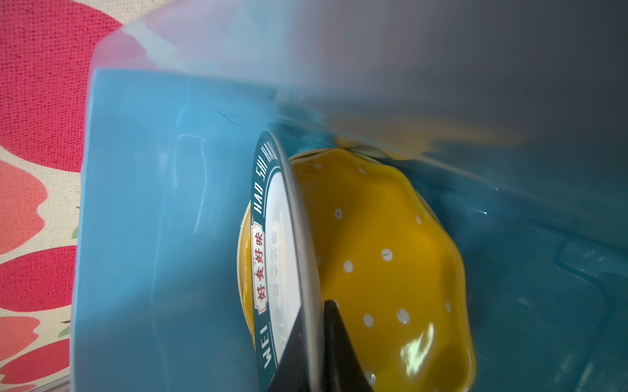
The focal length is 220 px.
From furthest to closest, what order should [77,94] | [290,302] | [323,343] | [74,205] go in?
1. [74,205]
2. [77,94]
3. [290,302]
4. [323,343]

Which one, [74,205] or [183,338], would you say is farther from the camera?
[74,205]

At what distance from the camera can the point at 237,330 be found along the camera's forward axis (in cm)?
22.1

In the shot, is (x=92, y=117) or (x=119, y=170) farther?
(x=119, y=170)

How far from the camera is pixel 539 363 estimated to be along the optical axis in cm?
13.8

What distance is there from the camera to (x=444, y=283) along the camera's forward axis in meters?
0.131

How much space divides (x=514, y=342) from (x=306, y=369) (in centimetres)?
16.6

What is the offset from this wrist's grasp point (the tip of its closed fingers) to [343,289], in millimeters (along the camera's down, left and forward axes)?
(16, -19, 57)

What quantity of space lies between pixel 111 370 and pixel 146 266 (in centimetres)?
7.3

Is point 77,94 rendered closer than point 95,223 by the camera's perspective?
No

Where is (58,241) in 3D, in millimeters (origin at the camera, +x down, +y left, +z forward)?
(77, 393, 333)

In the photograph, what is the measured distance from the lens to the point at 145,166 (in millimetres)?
176

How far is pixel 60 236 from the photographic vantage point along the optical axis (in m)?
0.330

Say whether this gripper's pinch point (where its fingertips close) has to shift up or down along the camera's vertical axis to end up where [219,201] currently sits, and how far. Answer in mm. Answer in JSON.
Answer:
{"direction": "up", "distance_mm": 37}

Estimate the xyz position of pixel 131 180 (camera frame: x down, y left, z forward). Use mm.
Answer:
(-5, 148, 174)

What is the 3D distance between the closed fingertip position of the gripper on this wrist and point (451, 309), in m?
0.086

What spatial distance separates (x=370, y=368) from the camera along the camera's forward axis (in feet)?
0.443

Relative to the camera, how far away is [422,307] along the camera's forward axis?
0.135 metres

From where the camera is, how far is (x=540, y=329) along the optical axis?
13.8cm

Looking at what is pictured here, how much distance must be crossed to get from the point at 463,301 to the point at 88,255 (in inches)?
10.49

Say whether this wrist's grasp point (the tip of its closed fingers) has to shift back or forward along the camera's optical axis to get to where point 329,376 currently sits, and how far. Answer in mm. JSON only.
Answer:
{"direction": "back", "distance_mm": 34}

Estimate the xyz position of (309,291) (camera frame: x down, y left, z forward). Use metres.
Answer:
(0.034, 0.003, 0.077)

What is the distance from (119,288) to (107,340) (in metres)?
0.039

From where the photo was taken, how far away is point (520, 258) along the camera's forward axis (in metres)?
0.145

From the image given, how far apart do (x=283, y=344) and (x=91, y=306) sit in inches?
6.67

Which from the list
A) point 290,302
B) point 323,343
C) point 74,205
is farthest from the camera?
point 74,205

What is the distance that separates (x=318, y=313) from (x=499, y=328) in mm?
155
